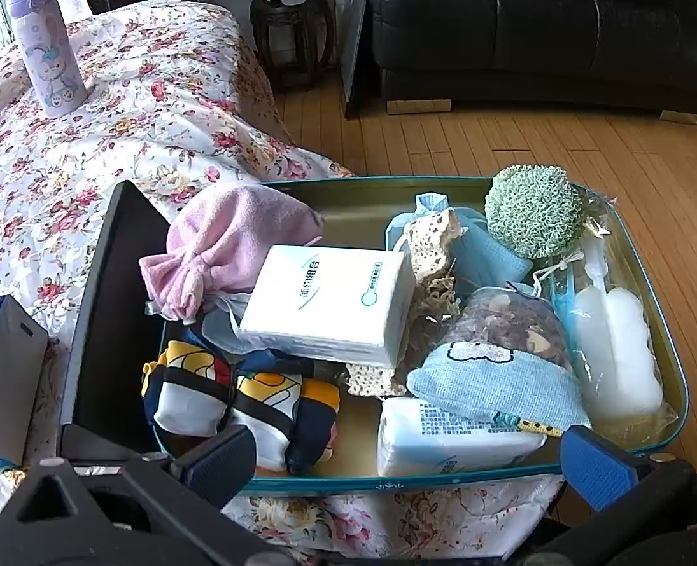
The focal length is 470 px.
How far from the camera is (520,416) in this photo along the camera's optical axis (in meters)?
0.17

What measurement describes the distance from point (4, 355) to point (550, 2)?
3.355 feet

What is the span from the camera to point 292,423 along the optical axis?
0.670ft

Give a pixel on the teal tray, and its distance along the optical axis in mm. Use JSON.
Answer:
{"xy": [672, 351], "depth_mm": 226}

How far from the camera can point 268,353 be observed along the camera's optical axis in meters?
0.21

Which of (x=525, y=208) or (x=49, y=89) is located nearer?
(x=525, y=208)

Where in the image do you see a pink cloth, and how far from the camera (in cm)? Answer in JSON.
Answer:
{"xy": [229, 250], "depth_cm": 23.9}

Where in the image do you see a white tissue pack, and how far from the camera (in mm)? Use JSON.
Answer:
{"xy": [330, 303], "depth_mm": 205}

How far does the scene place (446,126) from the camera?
39.78 inches

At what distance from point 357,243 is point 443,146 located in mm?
735

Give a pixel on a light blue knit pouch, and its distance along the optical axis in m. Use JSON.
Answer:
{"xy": [489, 388], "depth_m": 0.181}

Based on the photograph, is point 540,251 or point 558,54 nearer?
point 540,251

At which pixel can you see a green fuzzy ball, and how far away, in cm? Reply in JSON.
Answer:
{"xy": [534, 208], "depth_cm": 25.7}

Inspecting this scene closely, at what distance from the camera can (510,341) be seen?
0.20 meters

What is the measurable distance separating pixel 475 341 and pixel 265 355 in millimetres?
95

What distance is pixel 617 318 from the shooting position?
248 mm

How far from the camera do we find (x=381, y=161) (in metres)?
0.95

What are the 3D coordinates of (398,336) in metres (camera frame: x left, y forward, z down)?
(-0.021, 0.204, 0.023)

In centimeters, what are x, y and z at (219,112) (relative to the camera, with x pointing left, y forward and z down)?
(12.5, 41.9, -16.0)

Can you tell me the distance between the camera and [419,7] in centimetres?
80.3

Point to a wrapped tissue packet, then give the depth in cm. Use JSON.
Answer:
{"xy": [443, 439], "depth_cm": 18.7}

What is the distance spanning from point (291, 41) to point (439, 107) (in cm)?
40.4

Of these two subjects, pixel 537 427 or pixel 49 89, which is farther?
pixel 49 89
